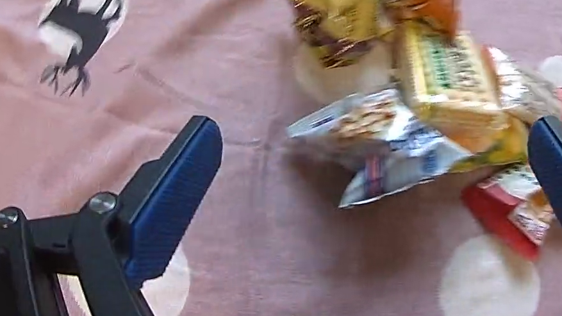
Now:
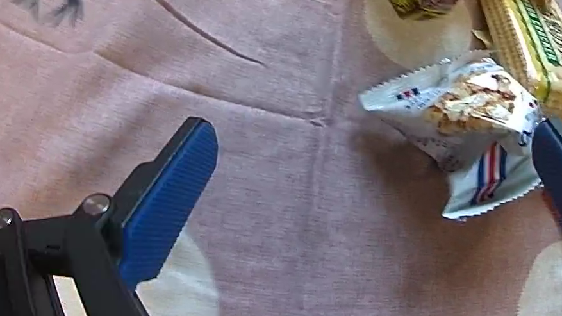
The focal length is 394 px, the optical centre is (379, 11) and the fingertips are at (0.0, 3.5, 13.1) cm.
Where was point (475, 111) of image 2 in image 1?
[360, 129]
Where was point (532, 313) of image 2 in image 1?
[456, 297]
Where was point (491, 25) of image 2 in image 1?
[399, 63]
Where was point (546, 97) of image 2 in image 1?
[433, 113]
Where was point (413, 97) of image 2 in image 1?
[323, 124]
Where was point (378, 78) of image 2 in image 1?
[303, 113]
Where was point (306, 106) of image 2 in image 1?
[250, 137]
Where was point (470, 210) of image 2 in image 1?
[362, 202]
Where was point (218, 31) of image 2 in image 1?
[185, 90]
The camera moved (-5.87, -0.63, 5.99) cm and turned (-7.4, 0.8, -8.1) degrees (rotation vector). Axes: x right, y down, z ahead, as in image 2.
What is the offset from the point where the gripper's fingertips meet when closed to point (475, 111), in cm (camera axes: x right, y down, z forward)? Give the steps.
Match in image 1: (360, 129)
Lens distortion: small
Corrected for the turn = (360, 129) rotated by (7.4, -0.8, 8.1) degrees = (343, 71)
Shift in x = 343 - 475 = -132 px
Pixels from centre = 343 - 379 = -36 px
Depth = (focal length * move right - pixels from centre * move ahead) / shift = (394 * (-5.87) - (-36) * 5.99) / (-132) = (-2312.78 - (-215.64)) / (-132) = -2097.14 / (-132) = 15.9 cm
Right of the camera ~ 4.0 cm
Down from the camera ~ 4.2 cm
Offset = (right, down, depth) - fingertips = (4.0, 4.2, 15.9) - (0.0, 3.5, 13.1) = (4.0, 0.7, 2.8) cm
Would the fingertips close on that exact spot? no
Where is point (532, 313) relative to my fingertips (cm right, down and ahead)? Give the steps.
Match in image 1: (456, 297)
Lens distortion: too large to triangulate
Depth ~ 14.6 cm
Right of the camera ~ 7.9 cm
Down from the camera ~ 15.5 cm
Offset = (right, down, depth) - fingertips = (7.9, 15.5, 14.6) - (0.0, 3.5, 13.1) = (7.9, 12.0, 1.5) cm
Would the fingertips close on that exact spot? no
